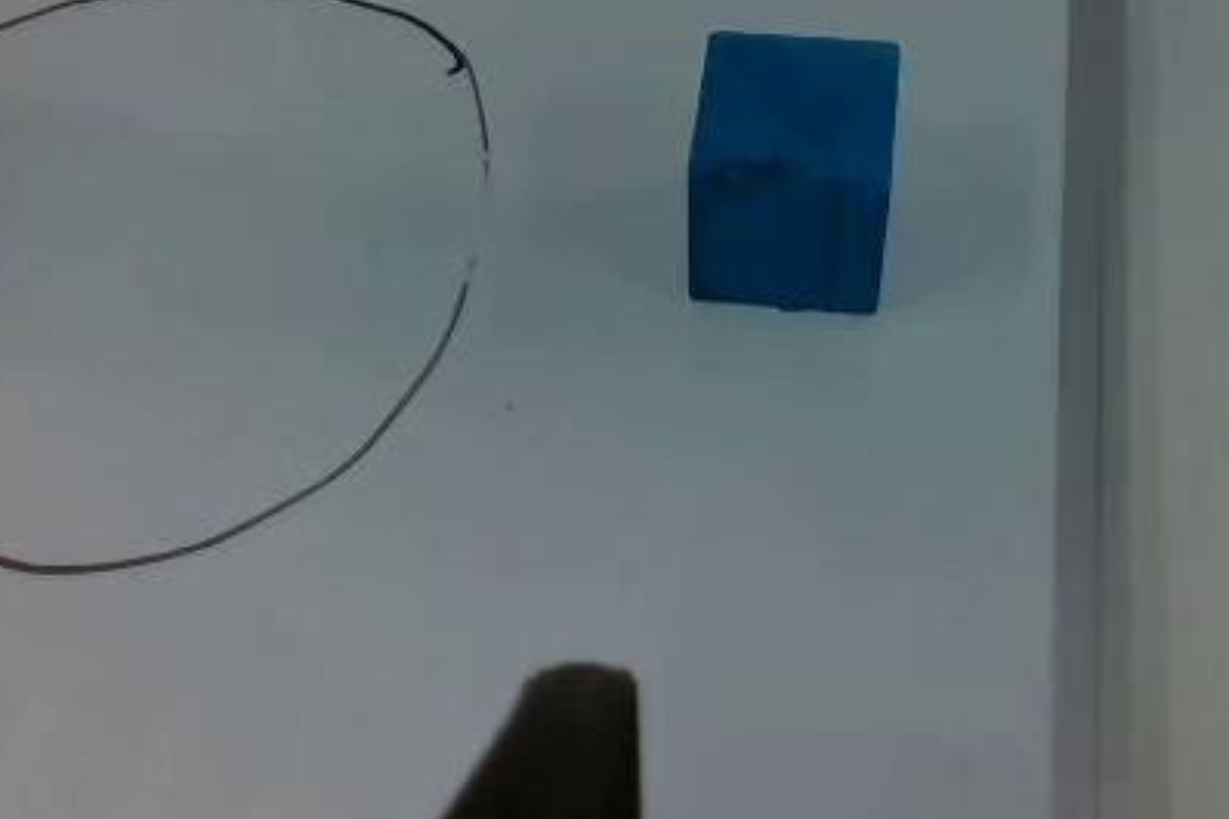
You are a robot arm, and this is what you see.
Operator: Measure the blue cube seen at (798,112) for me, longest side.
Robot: ~68 millimetres
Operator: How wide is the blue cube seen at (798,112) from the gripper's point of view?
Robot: ~48 millimetres
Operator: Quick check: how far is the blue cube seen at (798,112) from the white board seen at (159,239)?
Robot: ~177 millimetres
